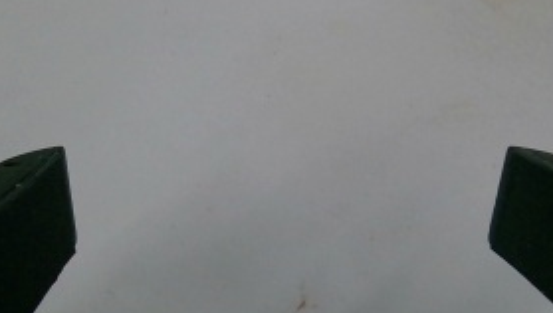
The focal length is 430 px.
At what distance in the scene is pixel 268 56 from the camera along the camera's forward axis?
23.5cm

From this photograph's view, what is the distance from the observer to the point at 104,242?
18.0cm

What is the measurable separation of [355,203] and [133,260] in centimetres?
9.6

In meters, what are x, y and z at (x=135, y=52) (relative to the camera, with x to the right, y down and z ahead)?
(-0.082, -0.061, 0.244)

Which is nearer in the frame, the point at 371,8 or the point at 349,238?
the point at 349,238

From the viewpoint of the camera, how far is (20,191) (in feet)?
0.234

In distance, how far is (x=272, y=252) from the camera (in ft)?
0.571

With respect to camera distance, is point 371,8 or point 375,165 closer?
point 375,165

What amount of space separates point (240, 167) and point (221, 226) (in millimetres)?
30

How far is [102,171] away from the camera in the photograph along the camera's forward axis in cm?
20.0

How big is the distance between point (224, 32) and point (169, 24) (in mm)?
36

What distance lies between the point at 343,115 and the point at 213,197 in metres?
0.074

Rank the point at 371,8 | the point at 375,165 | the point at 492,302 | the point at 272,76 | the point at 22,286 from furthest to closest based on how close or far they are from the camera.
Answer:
the point at 371,8
the point at 272,76
the point at 375,165
the point at 492,302
the point at 22,286

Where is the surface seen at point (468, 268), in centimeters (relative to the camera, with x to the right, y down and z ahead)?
(7.2, 4.2, 16.7)

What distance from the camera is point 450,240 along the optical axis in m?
0.173

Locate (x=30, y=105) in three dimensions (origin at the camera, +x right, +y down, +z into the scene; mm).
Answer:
(-135, -28, 226)

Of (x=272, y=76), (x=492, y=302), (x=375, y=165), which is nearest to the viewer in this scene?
(x=492, y=302)

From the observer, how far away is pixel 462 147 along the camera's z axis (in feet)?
0.644

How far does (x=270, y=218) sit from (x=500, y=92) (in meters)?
0.128

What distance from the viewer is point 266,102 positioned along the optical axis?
0.713 feet

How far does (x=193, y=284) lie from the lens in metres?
0.168

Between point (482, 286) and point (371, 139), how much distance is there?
2.95 inches

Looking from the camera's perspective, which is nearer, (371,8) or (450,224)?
(450,224)
